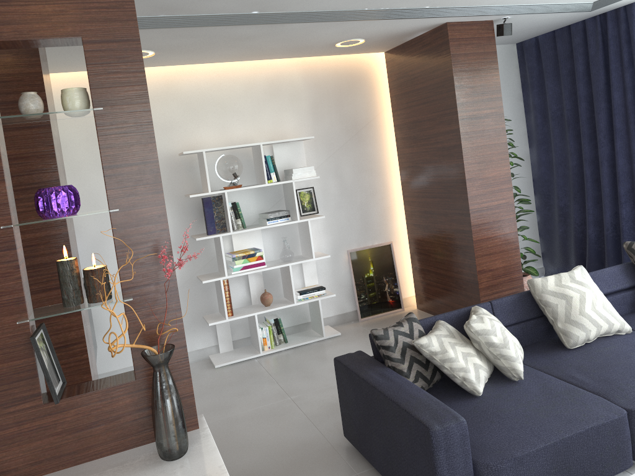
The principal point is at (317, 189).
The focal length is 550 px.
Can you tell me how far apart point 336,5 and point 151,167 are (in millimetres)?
2067

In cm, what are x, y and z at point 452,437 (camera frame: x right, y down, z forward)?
(54, 99, 219)

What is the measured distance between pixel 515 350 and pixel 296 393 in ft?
5.31

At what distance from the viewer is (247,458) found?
10.1ft

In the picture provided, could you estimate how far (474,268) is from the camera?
4.48m

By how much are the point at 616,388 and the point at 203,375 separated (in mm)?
3021

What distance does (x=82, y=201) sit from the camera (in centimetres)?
446

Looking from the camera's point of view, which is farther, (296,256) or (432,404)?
(296,256)

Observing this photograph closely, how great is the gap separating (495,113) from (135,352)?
11.9ft

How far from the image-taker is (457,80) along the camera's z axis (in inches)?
173

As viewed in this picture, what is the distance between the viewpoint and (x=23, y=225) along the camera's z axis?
9.13ft

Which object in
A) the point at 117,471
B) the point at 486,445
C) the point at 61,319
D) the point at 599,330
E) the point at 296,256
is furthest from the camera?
the point at 296,256

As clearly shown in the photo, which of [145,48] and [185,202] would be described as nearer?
[145,48]

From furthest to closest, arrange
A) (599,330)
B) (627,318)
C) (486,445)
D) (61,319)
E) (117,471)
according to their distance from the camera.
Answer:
(627,318) > (599,330) > (61,319) > (486,445) > (117,471)

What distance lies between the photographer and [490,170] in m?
4.51

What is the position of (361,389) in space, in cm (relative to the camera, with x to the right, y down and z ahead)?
(22, 101, 277)

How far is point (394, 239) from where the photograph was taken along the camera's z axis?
18.1ft

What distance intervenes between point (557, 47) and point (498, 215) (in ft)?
6.58

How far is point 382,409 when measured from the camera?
2568 mm

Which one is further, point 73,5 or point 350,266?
point 350,266

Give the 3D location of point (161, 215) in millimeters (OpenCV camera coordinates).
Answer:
(-519, 87, 1823)

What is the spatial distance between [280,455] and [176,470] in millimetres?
1597

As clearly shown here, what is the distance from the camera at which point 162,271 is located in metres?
1.82
